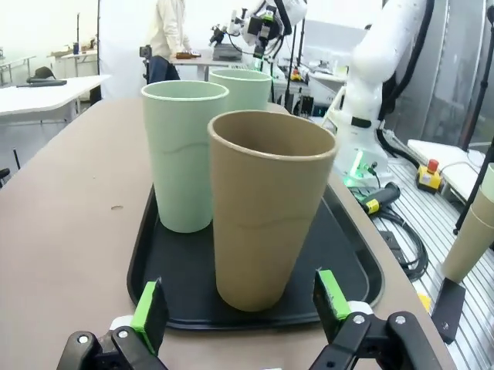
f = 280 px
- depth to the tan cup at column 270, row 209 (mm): 167
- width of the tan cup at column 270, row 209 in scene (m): 0.072
